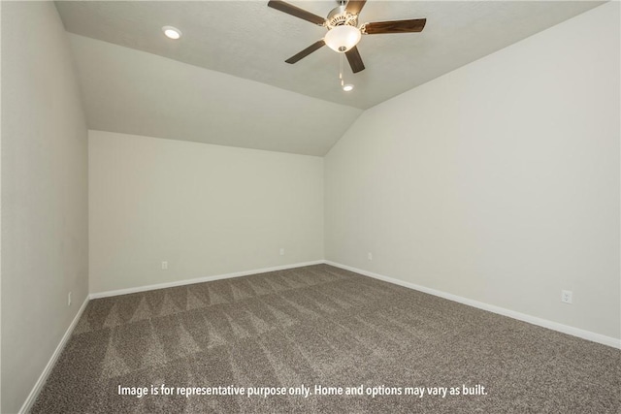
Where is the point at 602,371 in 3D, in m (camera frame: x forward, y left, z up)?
(1.85, -2.13, -1.21)

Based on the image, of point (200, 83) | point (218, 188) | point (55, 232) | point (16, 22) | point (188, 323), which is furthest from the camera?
point (218, 188)

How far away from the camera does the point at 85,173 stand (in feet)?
10.8

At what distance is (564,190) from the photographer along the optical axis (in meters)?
2.41

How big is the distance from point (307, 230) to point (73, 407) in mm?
4132

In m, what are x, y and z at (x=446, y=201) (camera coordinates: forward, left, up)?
(3.34, -1.80, 0.08)

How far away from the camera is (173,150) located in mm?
4039

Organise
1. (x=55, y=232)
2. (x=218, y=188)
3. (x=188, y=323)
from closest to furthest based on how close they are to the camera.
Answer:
(x=55, y=232) → (x=188, y=323) → (x=218, y=188)

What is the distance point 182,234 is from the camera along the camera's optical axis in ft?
13.4

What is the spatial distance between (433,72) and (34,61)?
3857 mm

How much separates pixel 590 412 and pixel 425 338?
3.37 ft

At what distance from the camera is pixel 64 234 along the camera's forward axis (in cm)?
233

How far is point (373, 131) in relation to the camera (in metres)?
4.38

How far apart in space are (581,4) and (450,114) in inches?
52.7

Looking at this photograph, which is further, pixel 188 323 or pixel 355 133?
pixel 355 133

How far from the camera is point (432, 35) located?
2562 mm

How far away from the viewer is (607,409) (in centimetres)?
152

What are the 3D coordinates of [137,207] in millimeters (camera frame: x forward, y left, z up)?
(3766, 2574, -14)

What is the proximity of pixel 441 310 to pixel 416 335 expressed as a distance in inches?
30.3

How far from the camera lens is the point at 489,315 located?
2807 millimetres

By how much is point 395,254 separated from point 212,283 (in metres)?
2.96

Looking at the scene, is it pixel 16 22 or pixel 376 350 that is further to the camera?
pixel 376 350

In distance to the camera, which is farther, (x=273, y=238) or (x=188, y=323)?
(x=273, y=238)
